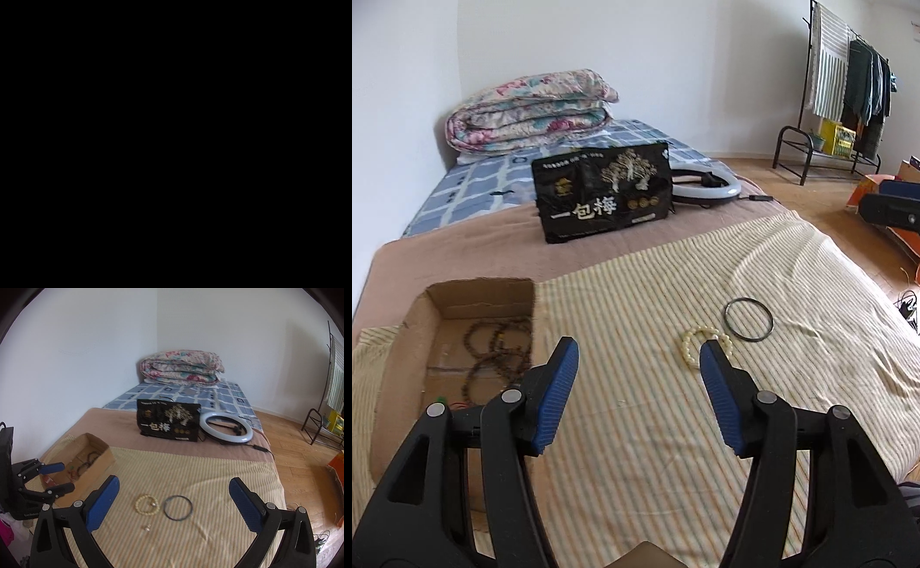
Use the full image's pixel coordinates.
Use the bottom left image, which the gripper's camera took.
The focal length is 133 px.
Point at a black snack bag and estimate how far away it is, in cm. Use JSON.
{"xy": [169, 422], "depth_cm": 47.8}
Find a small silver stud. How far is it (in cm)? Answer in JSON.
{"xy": [147, 526], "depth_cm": 25.4}
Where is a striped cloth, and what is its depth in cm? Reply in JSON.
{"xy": [193, 473], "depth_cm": 37.8}
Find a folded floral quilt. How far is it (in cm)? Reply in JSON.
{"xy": [181, 366], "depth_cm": 103.8}
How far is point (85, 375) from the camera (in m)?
0.596
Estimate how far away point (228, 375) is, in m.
1.382
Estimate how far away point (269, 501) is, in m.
0.275
